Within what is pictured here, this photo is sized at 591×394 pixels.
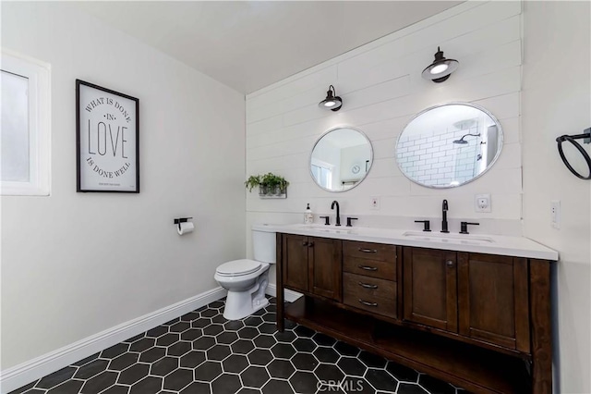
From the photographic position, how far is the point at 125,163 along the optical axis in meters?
1.98

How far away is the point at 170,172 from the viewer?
229 centimetres

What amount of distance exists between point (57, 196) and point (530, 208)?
303 cm

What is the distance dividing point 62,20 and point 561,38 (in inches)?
113

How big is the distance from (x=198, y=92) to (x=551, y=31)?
266 cm

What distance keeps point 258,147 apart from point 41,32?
1.90m

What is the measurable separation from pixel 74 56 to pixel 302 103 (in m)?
1.86

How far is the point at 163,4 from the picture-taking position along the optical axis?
1698 millimetres

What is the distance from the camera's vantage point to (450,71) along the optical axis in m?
1.65

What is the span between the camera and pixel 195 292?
8.19 feet

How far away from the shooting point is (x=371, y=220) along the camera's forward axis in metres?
2.09

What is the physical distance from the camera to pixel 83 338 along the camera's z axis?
1741 millimetres

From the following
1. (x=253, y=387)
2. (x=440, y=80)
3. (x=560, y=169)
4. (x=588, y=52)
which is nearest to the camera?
(x=588, y=52)

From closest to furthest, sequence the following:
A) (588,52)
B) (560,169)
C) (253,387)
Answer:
1. (588,52)
2. (560,169)
3. (253,387)

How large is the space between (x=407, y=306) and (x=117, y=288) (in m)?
2.17

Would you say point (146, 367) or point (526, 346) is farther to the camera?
point (146, 367)

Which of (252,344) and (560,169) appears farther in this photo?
(252,344)

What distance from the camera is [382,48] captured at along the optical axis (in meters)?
2.05

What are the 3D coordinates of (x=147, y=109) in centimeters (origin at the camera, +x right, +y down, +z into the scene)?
(-132, -78, 214)

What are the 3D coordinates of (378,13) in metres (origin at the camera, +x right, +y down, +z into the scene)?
(0.62, -1.37, 1.79)

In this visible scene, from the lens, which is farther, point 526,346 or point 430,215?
point 430,215

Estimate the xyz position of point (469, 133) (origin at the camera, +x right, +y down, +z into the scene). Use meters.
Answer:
(1.24, -0.45, 1.71)

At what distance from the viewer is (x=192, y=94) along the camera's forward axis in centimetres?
248
